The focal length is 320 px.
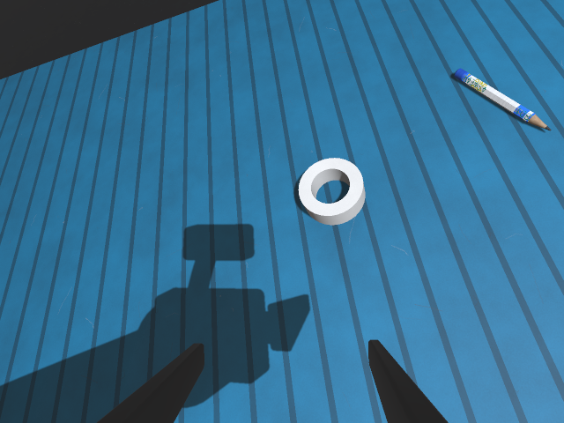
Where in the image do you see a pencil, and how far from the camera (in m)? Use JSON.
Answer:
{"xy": [500, 99], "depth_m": 0.249}

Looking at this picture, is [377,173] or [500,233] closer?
[500,233]

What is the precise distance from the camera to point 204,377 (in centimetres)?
24.2

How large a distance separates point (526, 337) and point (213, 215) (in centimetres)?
25.7

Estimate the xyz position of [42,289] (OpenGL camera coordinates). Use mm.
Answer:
(-226, -74, -328)

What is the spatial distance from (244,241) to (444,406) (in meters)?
0.187

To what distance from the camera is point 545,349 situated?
0.179 meters

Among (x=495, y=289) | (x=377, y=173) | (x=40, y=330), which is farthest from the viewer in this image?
(x=40, y=330)

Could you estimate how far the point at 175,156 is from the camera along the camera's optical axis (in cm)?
34.9

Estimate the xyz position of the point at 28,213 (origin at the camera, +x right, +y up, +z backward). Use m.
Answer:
(-0.277, -0.003, -0.381)

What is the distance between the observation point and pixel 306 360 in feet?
0.732

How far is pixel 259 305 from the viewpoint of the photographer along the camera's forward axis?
25.1cm

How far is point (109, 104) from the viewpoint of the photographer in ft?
1.388

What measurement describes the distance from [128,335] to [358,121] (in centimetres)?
27.4

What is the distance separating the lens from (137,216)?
0.330 m

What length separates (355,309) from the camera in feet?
0.742

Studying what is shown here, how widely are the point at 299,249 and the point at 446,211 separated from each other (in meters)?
0.120
